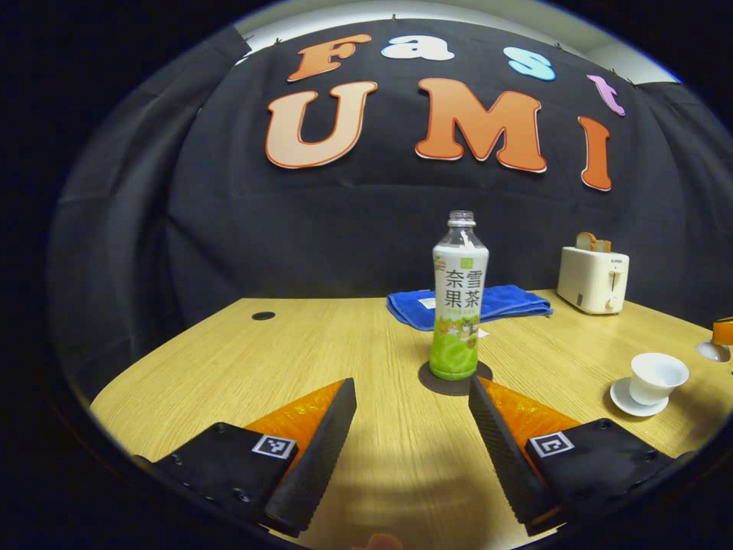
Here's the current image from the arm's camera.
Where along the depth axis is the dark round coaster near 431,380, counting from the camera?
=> Roughly 26.2 cm from the viewpoint.
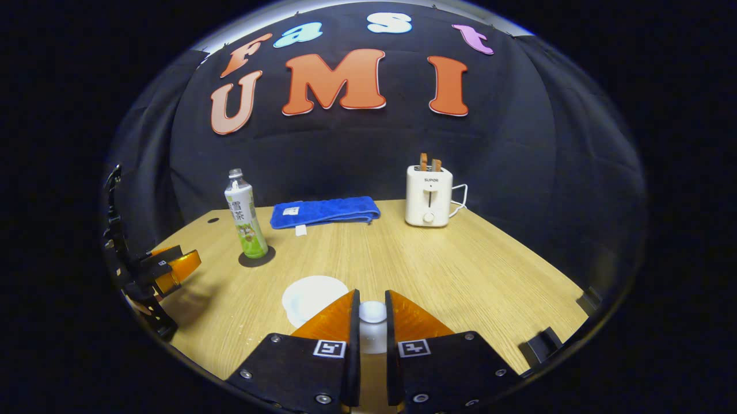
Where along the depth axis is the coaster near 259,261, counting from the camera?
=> Roughly 34.9 cm from the viewpoint.
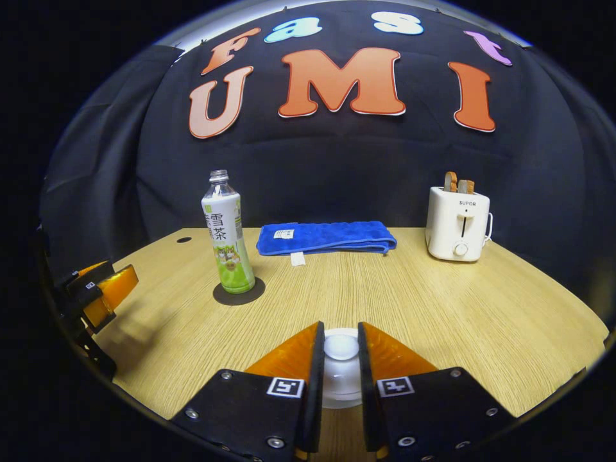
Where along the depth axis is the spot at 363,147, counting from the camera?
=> Roughly 53.7 cm from the viewpoint.
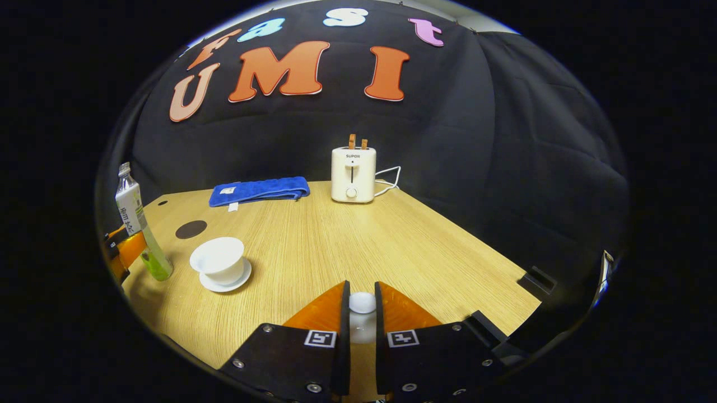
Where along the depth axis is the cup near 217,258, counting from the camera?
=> Roughly 17.2 cm from the viewpoint.
